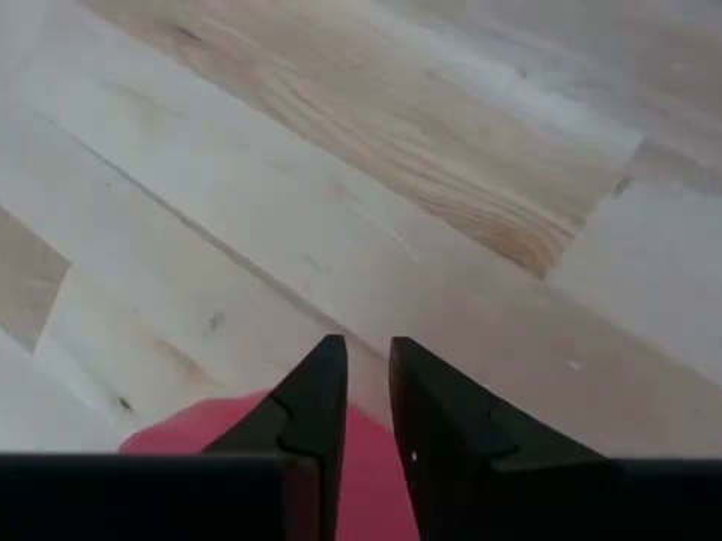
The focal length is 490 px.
the point at (468, 53) depth value - 14.1cm
farther of the point at (322, 158) and the point at (50, 23) - The point at (50, 23)
d(the point at (456, 161), the point at (124, 286)) - 12.8cm
depth of the point at (661, 423) - 13.6cm
the point at (456, 161) depth (from camera) - 14.4cm
camera range to the point at (715, 30) - 12.6cm
